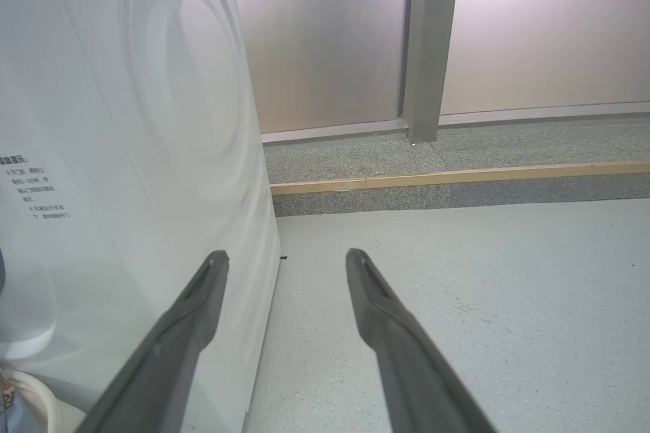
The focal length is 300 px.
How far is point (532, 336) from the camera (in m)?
0.519
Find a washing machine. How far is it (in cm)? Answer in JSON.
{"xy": [114, 151], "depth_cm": 21.3}
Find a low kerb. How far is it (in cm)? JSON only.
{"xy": [445, 177], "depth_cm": 85.0}
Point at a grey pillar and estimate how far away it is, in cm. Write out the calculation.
Pixel: (427, 67)
Edges: (404, 68), (445, 73)
Size in pixels = √((445 − 404)² + (73 − 68)²) = 41 px
Real size ≈ 13.0 cm
Distance = focal length × real size ÷ size in pixels = 300 × 13.0 ÷ 41 = 95.1 cm
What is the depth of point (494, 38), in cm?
90.7
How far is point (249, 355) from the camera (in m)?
0.494
